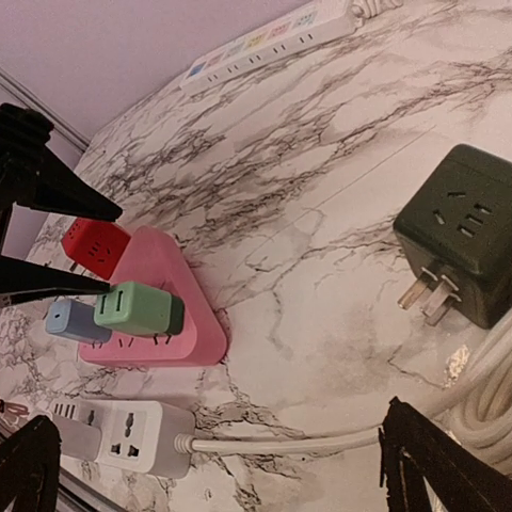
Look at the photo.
The arm nudges the red plug cube at pixel <96, 244> directly toward the long power strip at pixel <321, 21>. In which image direction does the red plug cube at pixel <96, 244> move, left or right? -> right
If this shot were printed on clear film and looked at from the back, would the red plug cube at pixel <96, 244> appear on the left or right of the long power strip at pixel <321, 21>? -> right
If your eyes travel down the frame, which of the red plug cube at pixel <96, 244> or the long power strip at pixel <321, 21> is the final one they meet? -> the red plug cube
